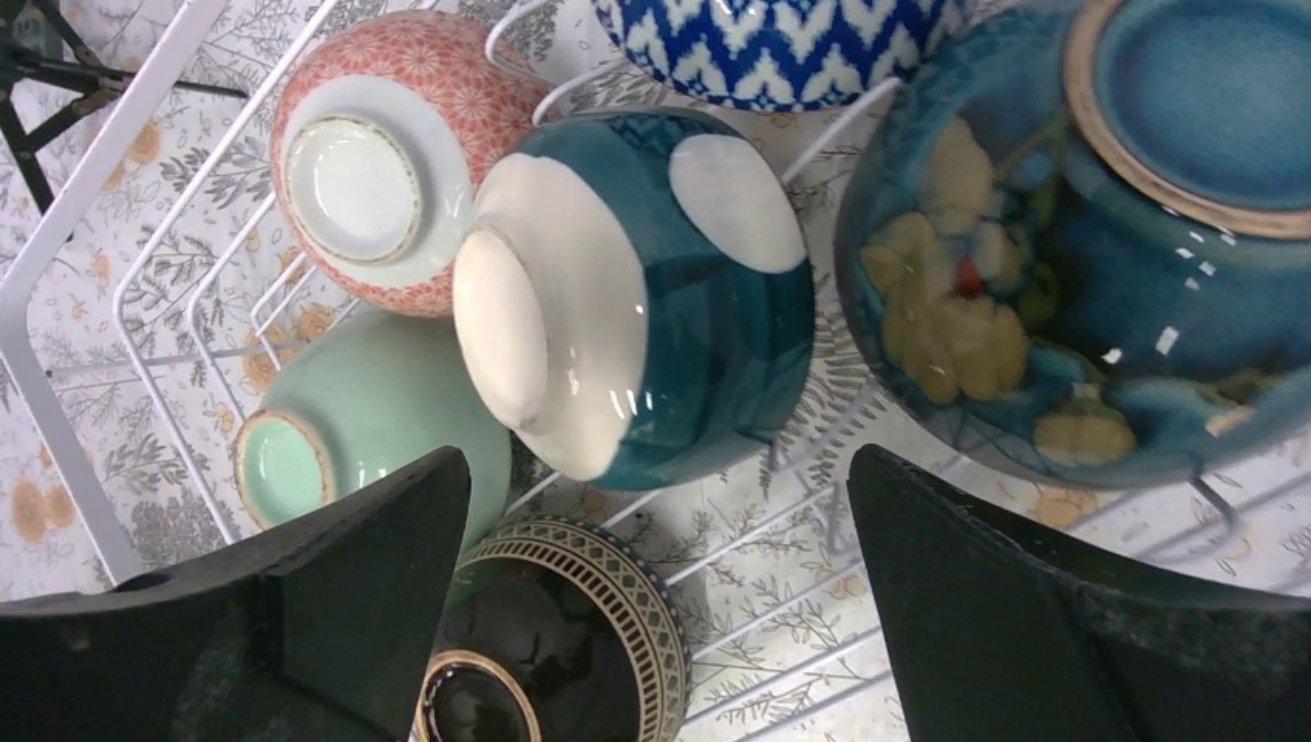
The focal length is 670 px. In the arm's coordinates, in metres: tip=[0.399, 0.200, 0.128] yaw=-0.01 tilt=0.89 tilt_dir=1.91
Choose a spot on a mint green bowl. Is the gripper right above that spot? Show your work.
Mint green bowl: pixel (370, 401)
Where the gripper would land: (690, 447)
Offset right in the image ~ -0.139 m
Offset up in the image ~ 0.004 m
Image right, in the arm's axes = (cos(yaw), sin(yaw)) = (cos(-0.01), sin(-0.01)) = (1.000, -0.010)
Image up, in the arm's axes = (-sin(yaw), cos(yaw)) = (0.010, 1.000)
Move = offset right * image right + offset up * image up = -0.139 * (1.000, -0.010) + 0.004 * (0.010, 1.000) = (-0.139, 0.005) m
Goal = tip + move = (0.399, 0.200) + (-0.139, 0.005) = (0.260, 0.205) m
Distance to move = sqrt((-0.139)**2 + 0.005**2) = 0.139 m
Lined up (within 0.02 m)? 0.139 >= 0.02, so no
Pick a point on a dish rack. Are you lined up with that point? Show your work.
Dish rack: pixel (56, 428)
Where the gripper would land: (690, 447)
Offset right in the image ~ -0.258 m
Offset up in the image ~ -0.008 m (measured in the arm's xy plane; from this camera angle, the point appears above the landing spot)
Image right, in the arm's axes = (cos(yaw), sin(yaw)) = (cos(-0.01), sin(-0.01)) = (1.000, -0.010)
Image up, in the arm's axes = (-sin(yaw), cos(yaw)) = (0.010, 1.000)
Move = offset right * image right + offset up * image up = -0.258 * (1.000, -0.010) + (-0.008) * (0.010, 1.000) = (-0.258, -0.005) m
Goal = tip + move = (0.399, 0.200) + (-0.258, -0.005) = (0.141, 0.195) m
Distance to move = sqrt((-0.258)**2 + (-0.005)**2) = 0.258 m
Lined up (within 0.02 m)? 0.258 >= 0.02, so no
